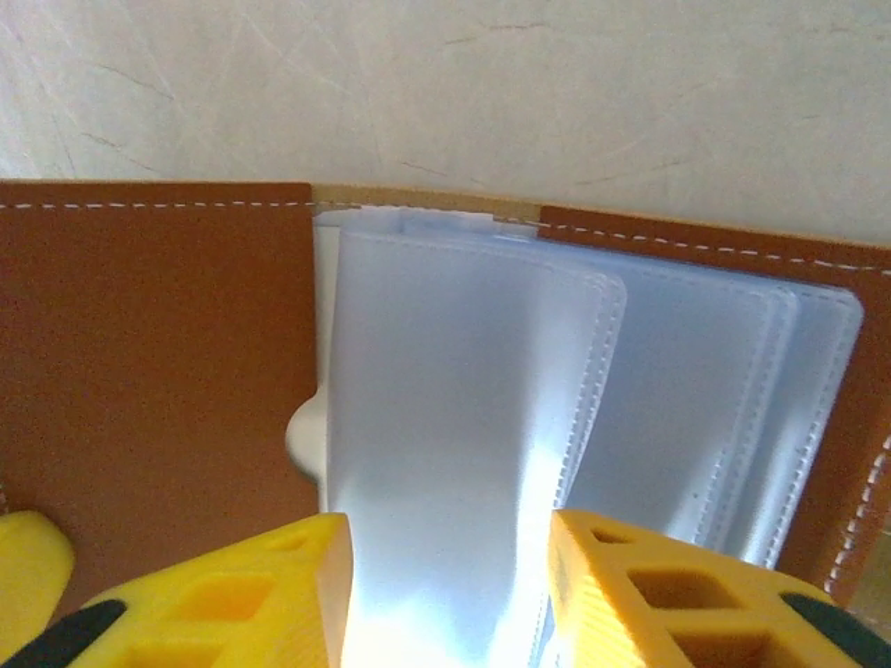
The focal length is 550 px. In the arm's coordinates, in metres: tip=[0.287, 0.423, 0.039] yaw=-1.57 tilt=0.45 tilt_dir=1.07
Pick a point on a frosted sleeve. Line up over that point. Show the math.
Frosted sleeve: at (467, 446)
Spot straight below the gripper: (466, 515)
Error right in the picture: about 0.000 m
Error up in the picture: about 0.014 m
Picture right, in the arm's axes = (cos(yaw), sin(yaw)) = (cos(-1.57), sin(-1.57)) = (0.001, -1.000)
Picture up, in the arm's axes = (-sin(yaw), cos(yaw)) = (1.000, 0.001)
Move = error right * picture right + error up * picture up = 0.000 * (0.001, -1.000) + 0.014 * (1.000, 0.001) = (0.014, 0.000) m
New position = tip + move = (0.287, 0.423) + (0.014, 0.000) = (0.301, 0.423) m
Distance to move = sqrt(0.014^2 + 0.000^2) = 0.014 m
Lined up before moving (within 0.02 m)? 0.014 < 0.02, so yes
